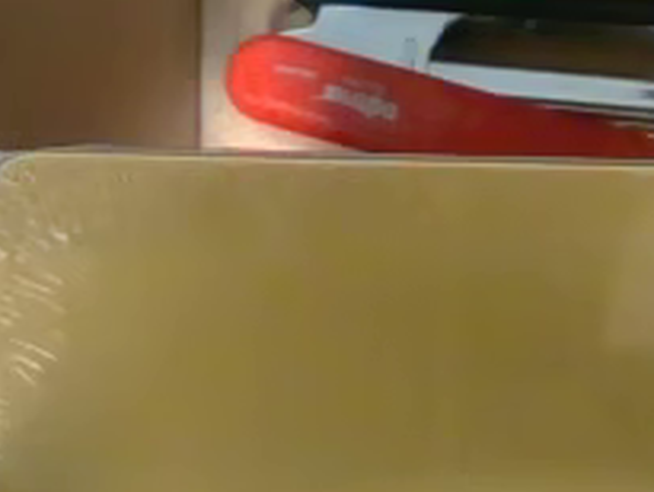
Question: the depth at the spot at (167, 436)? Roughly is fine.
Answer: Approx. 0.09 metres.

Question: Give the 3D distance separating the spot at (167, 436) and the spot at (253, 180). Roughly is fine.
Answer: Approx. 0.02 metres.

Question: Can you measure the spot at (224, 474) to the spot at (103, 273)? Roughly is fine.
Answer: Approx. 0.02 metres.

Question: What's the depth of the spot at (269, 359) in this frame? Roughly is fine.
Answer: Approx. 0.09 metres.

